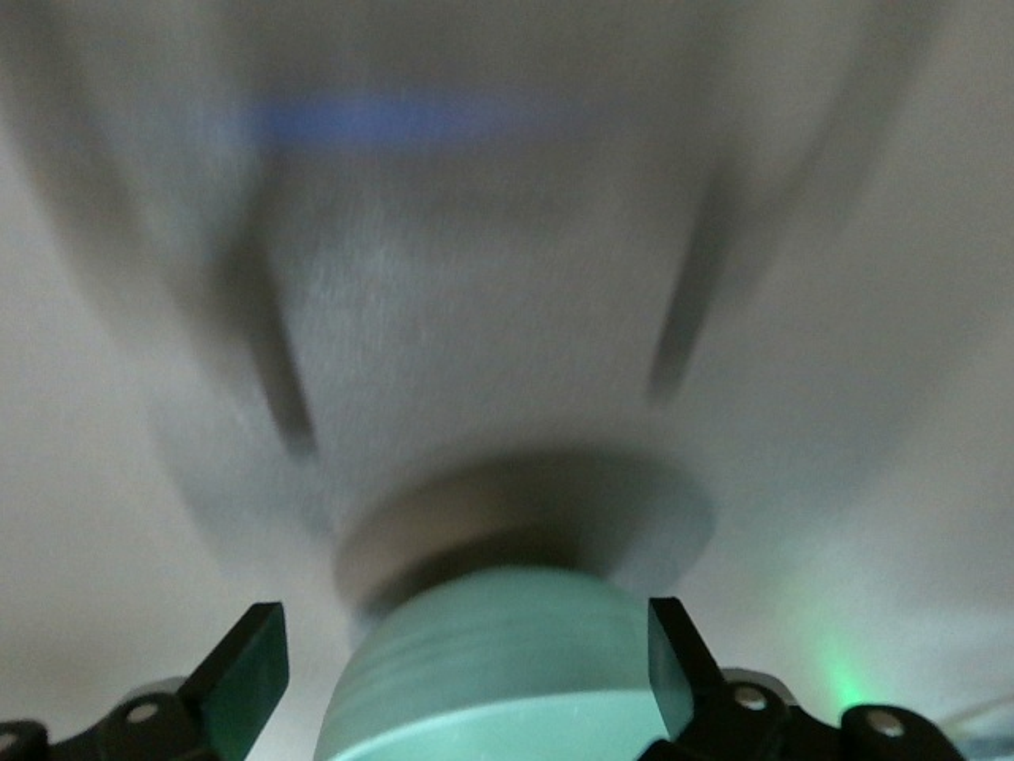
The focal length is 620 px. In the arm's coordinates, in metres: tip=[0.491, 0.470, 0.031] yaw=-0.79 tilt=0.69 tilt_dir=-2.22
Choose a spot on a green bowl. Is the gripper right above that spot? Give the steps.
Green bowl: pixel (507, 668)
Where the gripper would land: (470, 606)
Gap right in the image ≈ 0.008 m
Gap up in the image ≈ -0.005 m
Image right, in the arm's axes = (cos(yaw), sin(yaw)) = (cos(-0.79), sin(-0.79)) = (0.704, -0.710)
Image up, in the arm's axes = (-sin(yaw), cos(yaw)) = (0.710, 0.704)
Move = gap right · image right + gap up · image up = 0.008 · (0.704, -0.710) + (-0.005) · (0.710, 0.704) = (0.002, -0.009) m
Goal = tip + move = (0.491, 0.470) + (0.002, -0.009) = (0.493, 0.461) m
Length of the move = √(0.002² + (-0.009)²) = 0.009 m
Lined up (within 0.02 m)? 0.009 < 0.02, so yes
